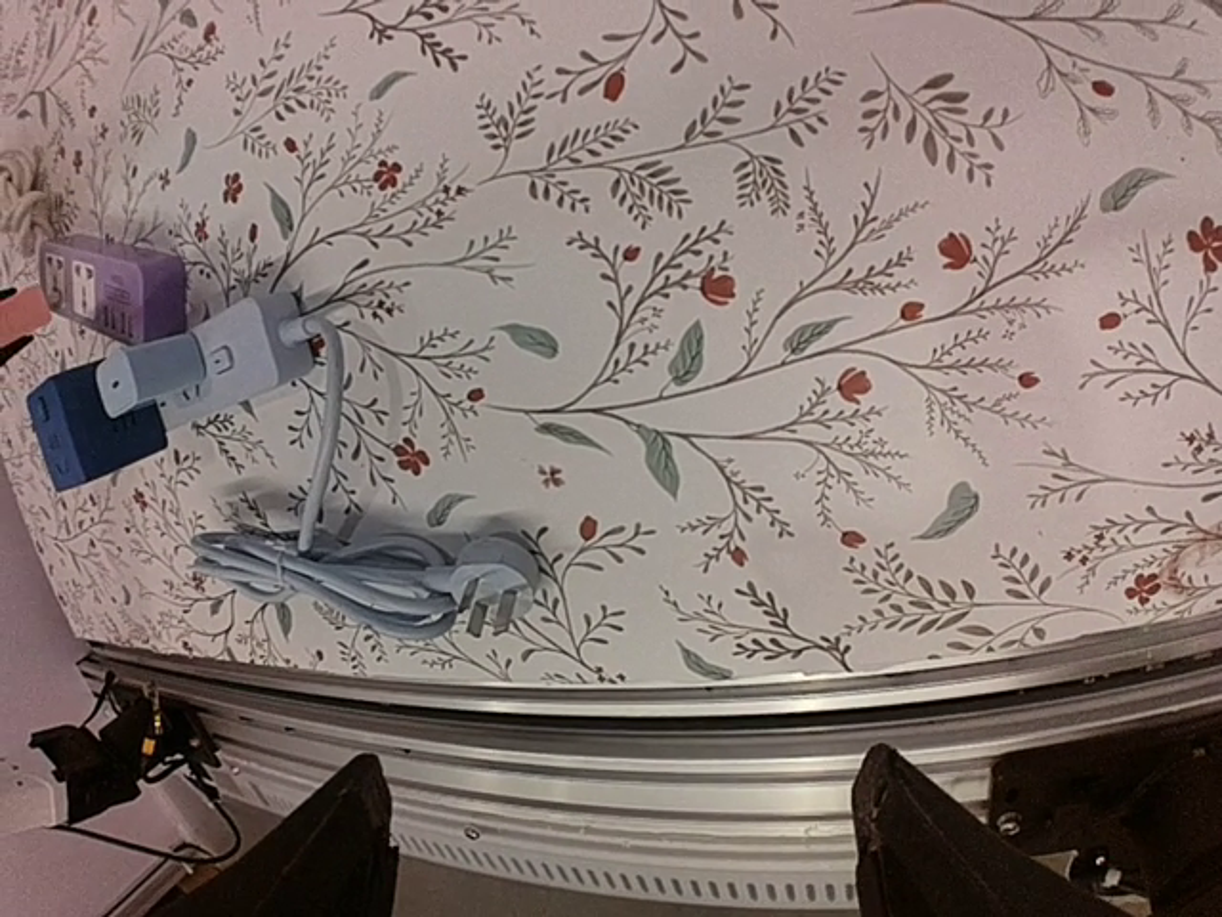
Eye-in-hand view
Going from the plug located at (x=493, y=572) to the blue socket block located at (x=86, y=444) in camera left/right, up/down and forward/back terms: 22.1 cm left, 5.3 cm up and 0.1 cm back.
For the purple power strip located at (x=125, y=291) to end up where the plug located at (x=493, y=572) is, the camera-frame move is 22.0 cm right, 13.8 cm down and 2.3 cm back.
